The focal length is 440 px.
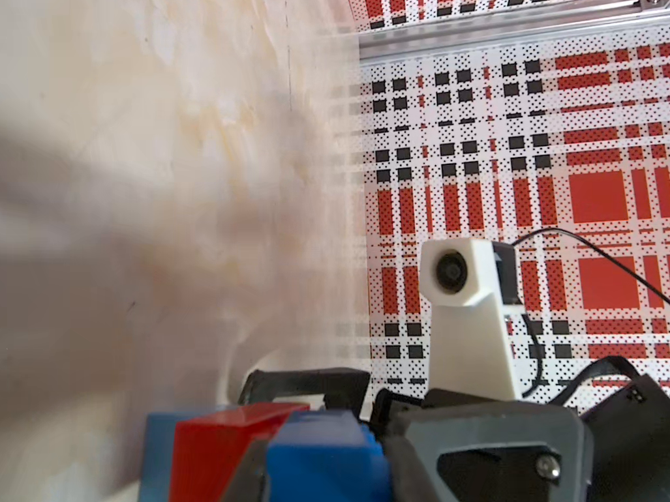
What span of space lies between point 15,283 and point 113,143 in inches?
1.81

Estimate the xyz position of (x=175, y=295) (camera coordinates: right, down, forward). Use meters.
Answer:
(-0.055, 0.014, 0.152)

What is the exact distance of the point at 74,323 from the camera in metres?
0.11

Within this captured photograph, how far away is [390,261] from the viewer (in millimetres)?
691

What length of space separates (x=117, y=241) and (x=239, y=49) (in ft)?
0.42

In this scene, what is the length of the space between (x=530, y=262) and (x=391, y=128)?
0.28 meters

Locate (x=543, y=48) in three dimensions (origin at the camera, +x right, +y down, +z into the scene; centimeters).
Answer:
(32.2, -29.4, 66.1)

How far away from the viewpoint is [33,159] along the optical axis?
0.319 feet

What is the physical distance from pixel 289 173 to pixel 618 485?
0.23 metres

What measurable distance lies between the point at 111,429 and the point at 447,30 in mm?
698

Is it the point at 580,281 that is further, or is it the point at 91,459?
the point at 580,281

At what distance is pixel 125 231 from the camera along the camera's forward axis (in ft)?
0.42

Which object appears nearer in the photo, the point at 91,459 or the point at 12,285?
the point at 12,285

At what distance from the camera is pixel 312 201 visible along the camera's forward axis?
341mm

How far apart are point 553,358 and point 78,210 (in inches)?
26.07

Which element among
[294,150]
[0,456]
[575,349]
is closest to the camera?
[0,456]

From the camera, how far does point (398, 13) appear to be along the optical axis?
25.20 inches

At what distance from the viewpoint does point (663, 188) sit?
2.034 ft

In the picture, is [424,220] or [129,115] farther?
[424,220]

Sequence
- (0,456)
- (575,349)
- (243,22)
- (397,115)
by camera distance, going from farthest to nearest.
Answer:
(397,115) > (575,349) > (243,22) > (0,456)

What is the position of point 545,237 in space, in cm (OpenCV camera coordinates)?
(30.6, -2.1, 64.8)

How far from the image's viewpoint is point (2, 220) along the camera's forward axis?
90 mm

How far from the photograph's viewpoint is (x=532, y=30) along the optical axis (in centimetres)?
64.6
